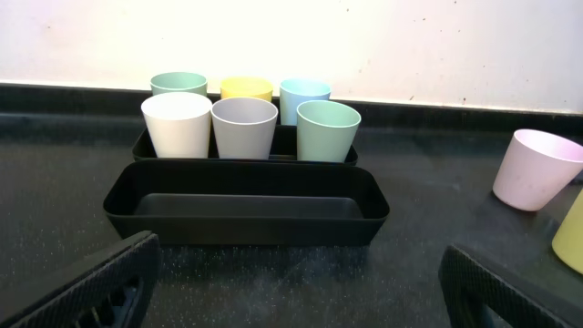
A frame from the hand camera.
which one closer to camera, the yellow cup at (240,83) or the black tray at (205,201)?
black tray

Could you estimate how far the pink cup at (541,165) is from the camera? Measure in m.
0.343

How long is the black tray at (205,201) physically? Measure in m.
0.277

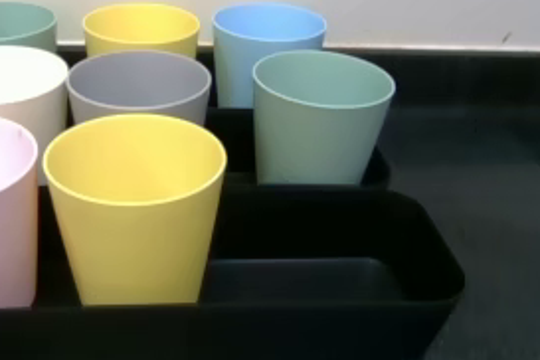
Could you estimate how far the tray at (333,283) is from the camera? Measure in m.
0.348

